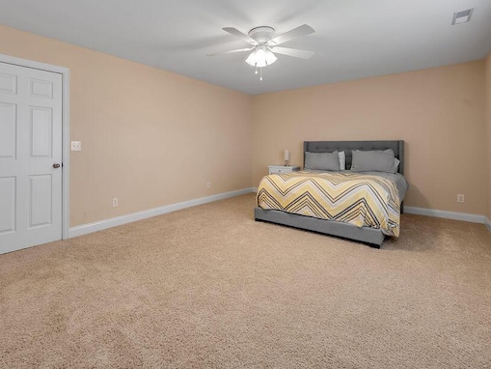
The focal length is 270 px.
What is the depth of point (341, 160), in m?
4.89
